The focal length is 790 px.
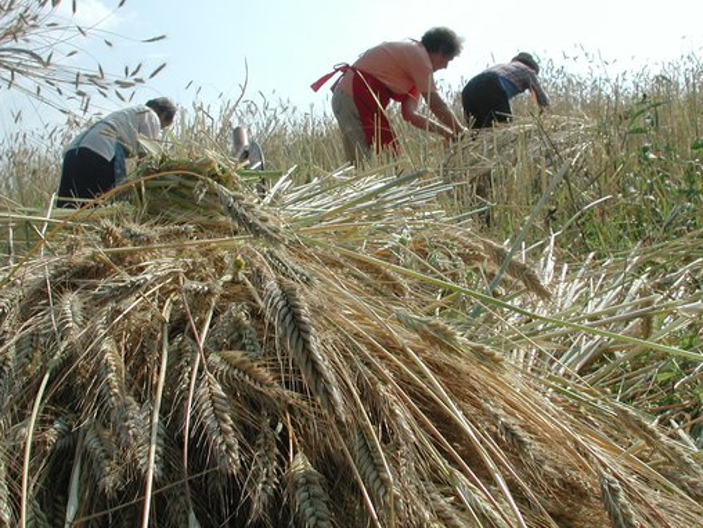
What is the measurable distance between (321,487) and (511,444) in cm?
28

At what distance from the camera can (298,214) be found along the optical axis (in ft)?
6.00

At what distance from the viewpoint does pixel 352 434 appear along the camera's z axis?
109 cm

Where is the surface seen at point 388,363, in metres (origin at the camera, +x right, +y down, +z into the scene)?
(0.06, 0.16, 1.25)

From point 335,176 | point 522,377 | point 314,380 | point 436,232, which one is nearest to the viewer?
point 314,380

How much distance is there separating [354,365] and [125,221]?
2.21ft

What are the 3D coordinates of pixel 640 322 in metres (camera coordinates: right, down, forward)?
(0.70, 0.14, 1.90)

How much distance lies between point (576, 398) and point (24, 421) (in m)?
0.84

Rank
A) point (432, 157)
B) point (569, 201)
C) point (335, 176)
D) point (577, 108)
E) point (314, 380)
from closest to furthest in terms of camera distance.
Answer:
point (314, 380)
point (335, 176)
point (569, 201)
point (432, 157)
point (577, 108)

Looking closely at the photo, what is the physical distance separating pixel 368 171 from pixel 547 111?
139 inches

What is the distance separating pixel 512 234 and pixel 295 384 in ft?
5.32

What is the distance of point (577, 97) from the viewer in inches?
292

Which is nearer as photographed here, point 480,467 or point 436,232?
point 480,467

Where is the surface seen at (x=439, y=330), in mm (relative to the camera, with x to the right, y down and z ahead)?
(125, 95, 1125)

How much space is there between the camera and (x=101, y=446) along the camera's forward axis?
1.09 metres

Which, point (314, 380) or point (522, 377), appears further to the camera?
point (522, 377)

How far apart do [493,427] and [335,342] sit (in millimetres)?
271

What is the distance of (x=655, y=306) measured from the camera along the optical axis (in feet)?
5.27

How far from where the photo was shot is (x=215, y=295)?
1.32m

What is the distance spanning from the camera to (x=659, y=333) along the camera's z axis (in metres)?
1.73

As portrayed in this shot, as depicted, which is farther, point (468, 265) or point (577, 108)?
point (577, 108)

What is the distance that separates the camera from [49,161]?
7709mm

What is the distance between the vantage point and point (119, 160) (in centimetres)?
317
